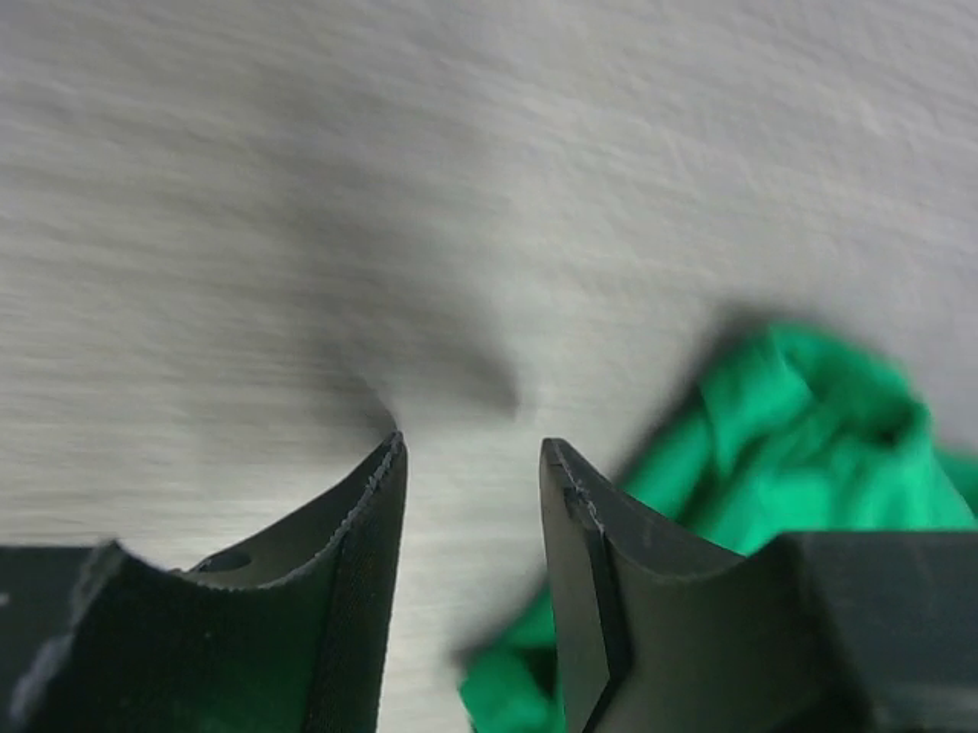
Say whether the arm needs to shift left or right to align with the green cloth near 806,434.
right

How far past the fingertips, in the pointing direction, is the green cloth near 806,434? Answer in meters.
0.02 meters

